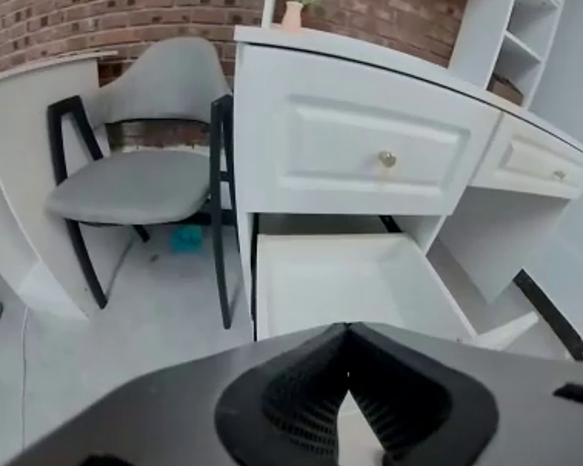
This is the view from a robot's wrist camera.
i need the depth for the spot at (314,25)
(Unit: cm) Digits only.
62.7
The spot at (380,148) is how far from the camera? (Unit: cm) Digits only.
28.3
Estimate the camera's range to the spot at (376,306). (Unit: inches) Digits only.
17.6
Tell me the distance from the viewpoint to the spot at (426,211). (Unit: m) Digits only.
0.366
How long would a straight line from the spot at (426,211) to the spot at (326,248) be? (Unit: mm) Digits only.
215
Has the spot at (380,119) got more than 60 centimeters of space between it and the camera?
nope
